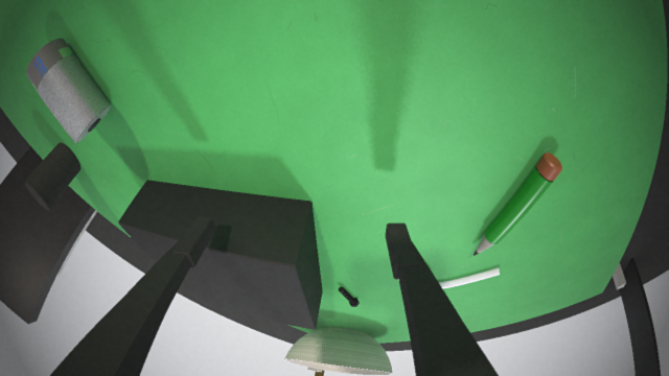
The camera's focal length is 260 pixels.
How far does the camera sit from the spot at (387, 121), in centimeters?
10.7 cm

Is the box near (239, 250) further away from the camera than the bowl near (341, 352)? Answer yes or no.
No

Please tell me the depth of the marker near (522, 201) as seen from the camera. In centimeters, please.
11.2 cm

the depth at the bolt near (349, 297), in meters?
0.245 m

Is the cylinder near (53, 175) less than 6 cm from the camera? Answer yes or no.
No

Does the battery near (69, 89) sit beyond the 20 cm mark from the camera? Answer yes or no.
No

